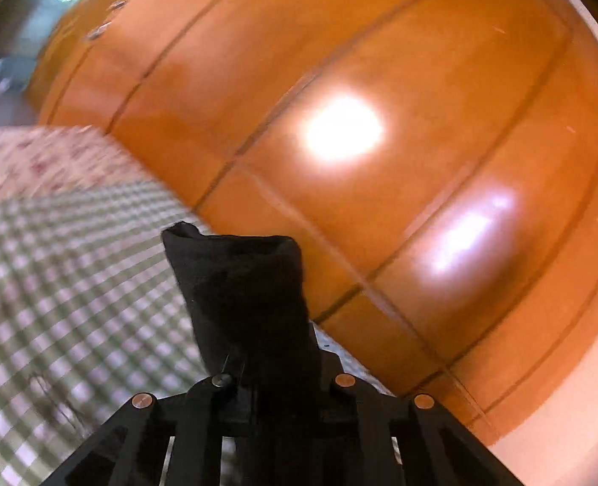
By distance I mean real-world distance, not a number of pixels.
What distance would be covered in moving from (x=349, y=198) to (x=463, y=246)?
10.90 inches

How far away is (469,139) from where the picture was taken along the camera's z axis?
1.467 feet

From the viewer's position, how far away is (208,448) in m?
0.046

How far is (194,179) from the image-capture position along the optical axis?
549 millimetres

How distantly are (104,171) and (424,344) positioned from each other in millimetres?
813

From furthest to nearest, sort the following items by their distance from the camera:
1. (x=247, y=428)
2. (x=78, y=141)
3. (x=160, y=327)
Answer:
(x=78, y=141) → (x=160, y=327) → (x=247, y=428)

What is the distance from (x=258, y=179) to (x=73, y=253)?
0.380 meters

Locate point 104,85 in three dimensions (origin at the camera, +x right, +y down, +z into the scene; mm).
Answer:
(-568, -490, 514)

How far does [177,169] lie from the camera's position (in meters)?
0.549

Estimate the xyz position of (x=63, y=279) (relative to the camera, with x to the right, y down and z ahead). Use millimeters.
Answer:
(-272, 37, 210)

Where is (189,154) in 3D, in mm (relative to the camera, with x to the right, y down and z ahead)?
(-246, -205, 538)

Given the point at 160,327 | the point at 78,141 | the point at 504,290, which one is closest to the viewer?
the point at 160,327

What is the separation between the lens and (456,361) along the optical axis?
0.553m

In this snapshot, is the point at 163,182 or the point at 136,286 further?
the point at 163,182

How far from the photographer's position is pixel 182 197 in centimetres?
56.2

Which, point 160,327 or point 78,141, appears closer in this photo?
point 160,327

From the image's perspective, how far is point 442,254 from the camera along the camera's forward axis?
0.504 metres

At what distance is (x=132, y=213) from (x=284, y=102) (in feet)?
1.205

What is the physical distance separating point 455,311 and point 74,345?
69.2cm

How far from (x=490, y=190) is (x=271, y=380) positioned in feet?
1.979

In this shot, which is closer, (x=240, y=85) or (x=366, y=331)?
(x=240, y=85)

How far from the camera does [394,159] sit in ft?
1.579

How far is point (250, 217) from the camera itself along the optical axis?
55.1 centimetres
